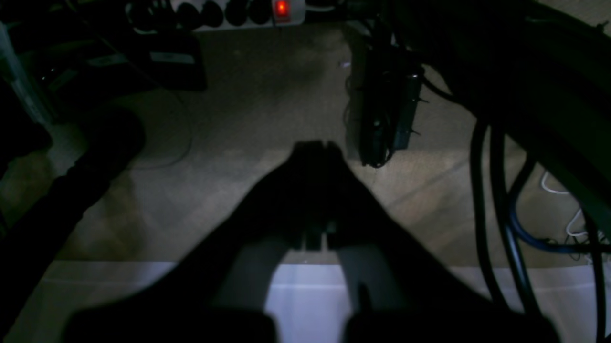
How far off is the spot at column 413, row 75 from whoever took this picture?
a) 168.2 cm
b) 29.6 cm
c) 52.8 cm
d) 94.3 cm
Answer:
c) 52.8 cm
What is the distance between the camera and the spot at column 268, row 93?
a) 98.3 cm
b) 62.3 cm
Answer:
b) 62.3 cm
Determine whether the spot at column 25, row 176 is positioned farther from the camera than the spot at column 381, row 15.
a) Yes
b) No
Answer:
a) Yes
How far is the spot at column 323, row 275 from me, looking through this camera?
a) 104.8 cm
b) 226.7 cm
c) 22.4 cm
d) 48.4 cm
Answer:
a) 104.8 cm
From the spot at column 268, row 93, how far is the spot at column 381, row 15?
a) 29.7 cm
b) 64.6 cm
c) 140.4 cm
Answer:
a) 29.7 cm
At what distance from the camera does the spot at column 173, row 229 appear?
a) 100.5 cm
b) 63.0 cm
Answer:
a) 100.5 cm
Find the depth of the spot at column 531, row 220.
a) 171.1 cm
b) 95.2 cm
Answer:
b) 95.2 cm
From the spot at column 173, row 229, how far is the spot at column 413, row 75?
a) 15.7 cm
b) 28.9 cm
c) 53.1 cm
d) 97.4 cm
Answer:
d) 97.4 cm
